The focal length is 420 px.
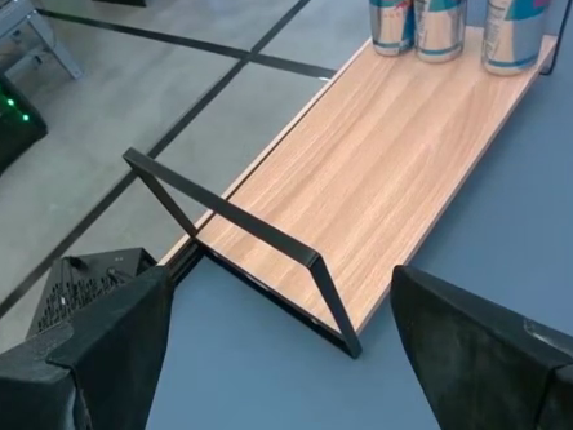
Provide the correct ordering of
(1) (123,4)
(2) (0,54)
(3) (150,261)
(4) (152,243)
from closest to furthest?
(3) (150,261) < (4) (152,243) < (2) (0,54) < (1) (123,4)

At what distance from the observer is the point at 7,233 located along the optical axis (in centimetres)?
167.8

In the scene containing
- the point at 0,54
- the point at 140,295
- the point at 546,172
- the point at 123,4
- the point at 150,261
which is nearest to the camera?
the point at 140,295

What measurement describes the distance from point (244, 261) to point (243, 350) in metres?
0.088

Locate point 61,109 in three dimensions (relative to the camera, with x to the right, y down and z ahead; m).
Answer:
(-1.236, -0.581, 2.164)

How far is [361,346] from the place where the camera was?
38.9 cm

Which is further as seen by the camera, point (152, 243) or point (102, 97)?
point (102, 97)

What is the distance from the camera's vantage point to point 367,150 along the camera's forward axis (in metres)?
0.467

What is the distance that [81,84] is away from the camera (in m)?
2.267

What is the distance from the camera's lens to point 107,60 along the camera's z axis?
235.7 cm

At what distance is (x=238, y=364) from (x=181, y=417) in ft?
0.236

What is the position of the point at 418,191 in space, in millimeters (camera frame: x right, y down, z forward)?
(126, -23, 420)

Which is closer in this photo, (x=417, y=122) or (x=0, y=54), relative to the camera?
(x=417, y=122)

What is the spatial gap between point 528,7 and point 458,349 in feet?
1.444

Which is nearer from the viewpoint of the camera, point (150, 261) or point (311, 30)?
point (150, 261)

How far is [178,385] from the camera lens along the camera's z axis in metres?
0.406

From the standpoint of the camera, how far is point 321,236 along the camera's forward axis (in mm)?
417

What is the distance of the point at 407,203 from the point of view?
0.415 meters

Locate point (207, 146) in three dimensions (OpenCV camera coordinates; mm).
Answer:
(-323, -275, 1659)

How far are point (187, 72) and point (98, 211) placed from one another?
84.7 centimetres

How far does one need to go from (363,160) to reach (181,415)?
31.6cm

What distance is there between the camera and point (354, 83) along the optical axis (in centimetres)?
53.9

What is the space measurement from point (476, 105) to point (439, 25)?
9.6cm
